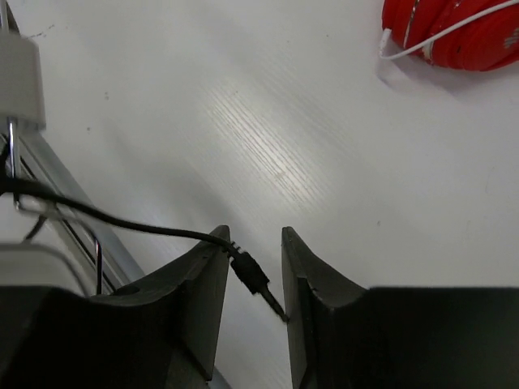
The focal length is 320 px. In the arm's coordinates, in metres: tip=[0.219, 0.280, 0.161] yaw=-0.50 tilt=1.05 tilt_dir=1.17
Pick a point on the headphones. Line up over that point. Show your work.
Headphones: at (456, 34)
Spot straight below the gripper: (288, 239)
Gap right in the picture ≈ 0.133 m
Gap up in the picture ≈ 0.148 m
Picture right, in the arm's axes = (cos(yaw), sin(yaw)) = (cos(-0.50), sin(-0.50)) = (0.878, -0.479)
Picture up, in the arm's axes = (-sin(yaw), cos(yaw)) = (0.479, 0.878)
Move = gap right * picture right + gap up * picture up = 0.133 * (0.878, -0.479) + 0.148 * (0.479, 0.878) = (0.188, 0.066) m
Goal = tip + move = (0.219, 0.280) + (0.188, 0.066) = (0.407, 0.346) m
Length of the move = sqrt(0.188^2 + 0.066^2) = 0.199 m
Lined up before moving (within 0.02 m)? 0.199 >= 0.02, so no
